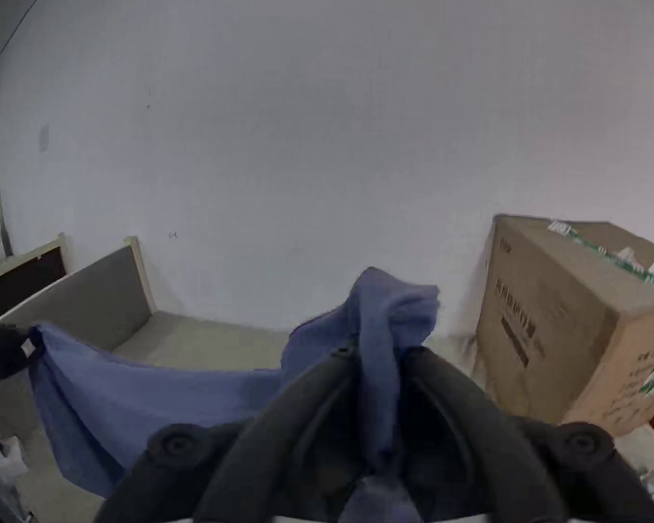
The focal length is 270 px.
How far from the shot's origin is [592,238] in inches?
21.89

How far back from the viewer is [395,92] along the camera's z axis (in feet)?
2.319

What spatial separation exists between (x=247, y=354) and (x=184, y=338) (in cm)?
31.7

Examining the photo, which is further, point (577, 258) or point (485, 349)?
point (485, 349)

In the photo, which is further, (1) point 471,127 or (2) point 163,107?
(2) point 163,107

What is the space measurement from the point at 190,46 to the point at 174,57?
89 millimetres

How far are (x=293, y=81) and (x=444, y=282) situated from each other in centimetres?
88.2

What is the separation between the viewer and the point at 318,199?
0.901 metres

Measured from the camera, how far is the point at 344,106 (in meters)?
0.758

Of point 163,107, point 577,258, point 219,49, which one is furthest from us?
point 163,107

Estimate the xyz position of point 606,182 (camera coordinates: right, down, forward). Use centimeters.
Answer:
(106.8, -27.1, 63.2)

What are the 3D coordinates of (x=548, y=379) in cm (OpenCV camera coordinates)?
(47.9, 29.4, 44.6)

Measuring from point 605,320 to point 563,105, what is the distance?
78.1 cm

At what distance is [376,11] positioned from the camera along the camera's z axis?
1.968 feet

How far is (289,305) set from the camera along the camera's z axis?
3.581 ft

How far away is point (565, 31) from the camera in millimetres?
436

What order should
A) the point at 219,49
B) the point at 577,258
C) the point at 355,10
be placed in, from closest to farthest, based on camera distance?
the point at 577,258, the point at 355,10, the point at 219,49

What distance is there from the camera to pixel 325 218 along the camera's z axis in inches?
36.33

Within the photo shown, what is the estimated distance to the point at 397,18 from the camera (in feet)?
1.955

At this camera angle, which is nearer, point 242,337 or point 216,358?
point 216,358

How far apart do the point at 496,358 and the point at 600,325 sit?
0.510m

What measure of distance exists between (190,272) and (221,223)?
1.010 ft

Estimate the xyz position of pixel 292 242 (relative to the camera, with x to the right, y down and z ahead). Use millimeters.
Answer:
(-124, -66, 981)
